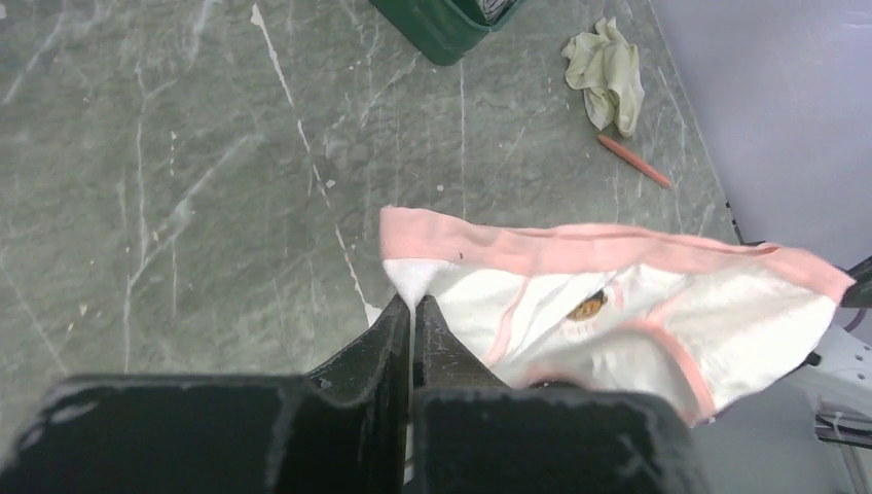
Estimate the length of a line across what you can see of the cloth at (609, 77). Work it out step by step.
Physical size ~ 13.5 cm
Endpoints: (582, 33), (636, 120)
Size in the image = sqrt((636 - 582)**2 + (120 - 33)**2) = 102 px
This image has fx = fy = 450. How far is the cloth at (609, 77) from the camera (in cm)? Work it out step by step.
Depth = focal length * physical size / size in the image = 450 * 13.5 / 102 = 59.6 cm
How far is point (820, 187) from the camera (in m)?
0.620
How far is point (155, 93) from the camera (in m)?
0.349
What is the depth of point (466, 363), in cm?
8.7
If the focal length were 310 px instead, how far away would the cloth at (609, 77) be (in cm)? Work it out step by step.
Depth = focal length * physical size / size in the image = 310 * 13.5 / 102 = 41.0 cm
